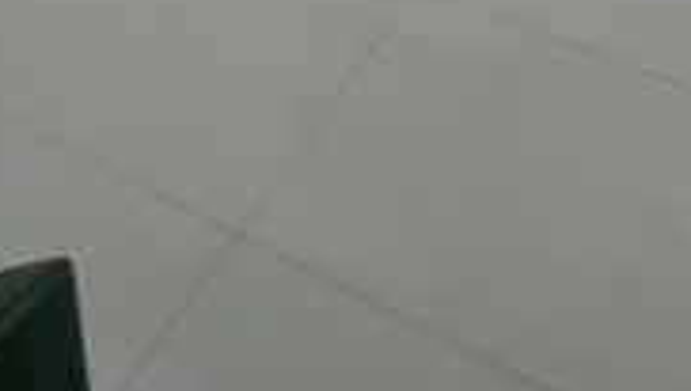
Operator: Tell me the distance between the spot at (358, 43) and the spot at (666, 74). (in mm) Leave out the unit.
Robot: 86
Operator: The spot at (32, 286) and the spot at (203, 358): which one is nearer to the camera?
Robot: spot at (32, 286)
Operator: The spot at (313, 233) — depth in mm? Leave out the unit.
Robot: 211
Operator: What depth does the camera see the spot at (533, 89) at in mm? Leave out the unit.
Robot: 223
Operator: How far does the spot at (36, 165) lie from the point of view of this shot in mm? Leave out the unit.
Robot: 234
